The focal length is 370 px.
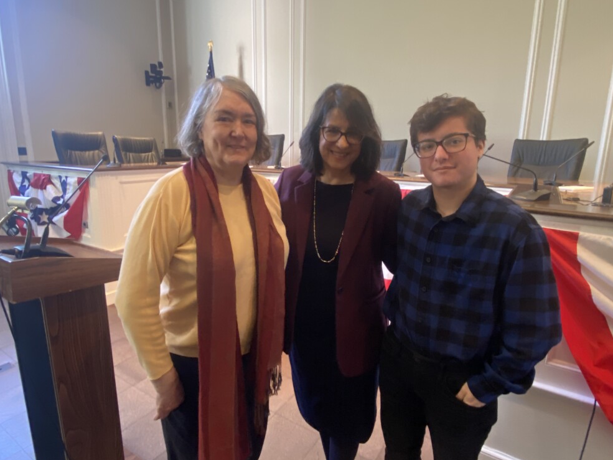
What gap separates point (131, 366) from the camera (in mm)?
2196

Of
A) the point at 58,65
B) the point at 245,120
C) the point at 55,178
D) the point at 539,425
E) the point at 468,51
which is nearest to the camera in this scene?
the point at 245,120

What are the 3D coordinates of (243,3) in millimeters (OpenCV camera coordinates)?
(-965, -3443, 5619)

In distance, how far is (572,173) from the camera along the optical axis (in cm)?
310

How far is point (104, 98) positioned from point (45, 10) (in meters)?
1.24

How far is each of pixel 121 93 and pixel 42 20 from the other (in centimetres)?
131

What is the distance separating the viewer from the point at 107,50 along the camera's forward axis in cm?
554

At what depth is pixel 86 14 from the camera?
5.23 metres

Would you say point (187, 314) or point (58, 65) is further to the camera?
point (58, 65)

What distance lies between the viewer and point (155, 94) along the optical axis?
6.40 metres

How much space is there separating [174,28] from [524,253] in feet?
23.4

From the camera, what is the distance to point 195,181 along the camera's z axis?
881mm

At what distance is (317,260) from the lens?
105cm

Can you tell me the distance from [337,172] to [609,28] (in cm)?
406

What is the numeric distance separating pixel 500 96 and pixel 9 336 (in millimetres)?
4987

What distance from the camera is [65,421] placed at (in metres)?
0.90

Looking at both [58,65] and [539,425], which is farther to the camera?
[58,65]

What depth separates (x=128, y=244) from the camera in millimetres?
802

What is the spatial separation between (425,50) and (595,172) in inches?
89.7

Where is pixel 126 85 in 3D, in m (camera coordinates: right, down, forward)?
(-2.87, -2.30, 5.90)

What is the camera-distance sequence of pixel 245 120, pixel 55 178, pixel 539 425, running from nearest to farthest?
pixel 245 120
pixel 539 425
pixel 55 178

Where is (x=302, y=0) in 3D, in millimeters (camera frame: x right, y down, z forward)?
(-52, -3143, 5079)

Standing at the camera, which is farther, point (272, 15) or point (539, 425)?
point (272, 15)
